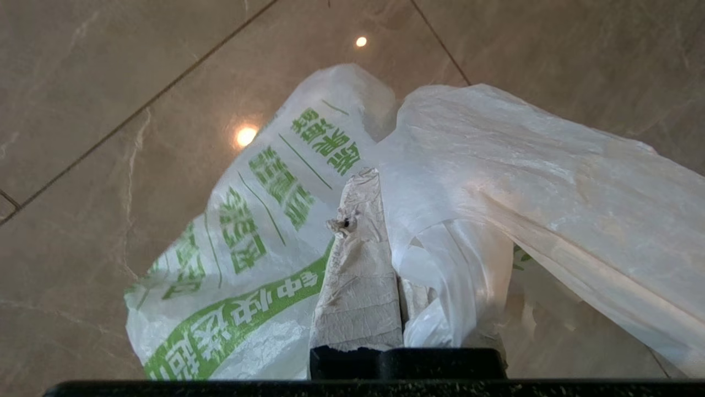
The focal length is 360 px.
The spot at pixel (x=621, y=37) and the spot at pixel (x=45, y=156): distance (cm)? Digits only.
66.2

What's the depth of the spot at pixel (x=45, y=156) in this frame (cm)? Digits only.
31.1

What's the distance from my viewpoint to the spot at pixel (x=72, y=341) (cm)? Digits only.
33.0

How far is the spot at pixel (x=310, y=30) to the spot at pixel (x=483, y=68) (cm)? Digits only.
20.3

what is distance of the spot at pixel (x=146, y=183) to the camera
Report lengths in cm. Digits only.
33.3

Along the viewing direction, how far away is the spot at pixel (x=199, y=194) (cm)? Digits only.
34.6

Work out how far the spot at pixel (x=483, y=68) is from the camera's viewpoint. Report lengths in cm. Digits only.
41.1

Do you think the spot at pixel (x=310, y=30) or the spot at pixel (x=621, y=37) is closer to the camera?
spot at pixel (x=310, y=30)

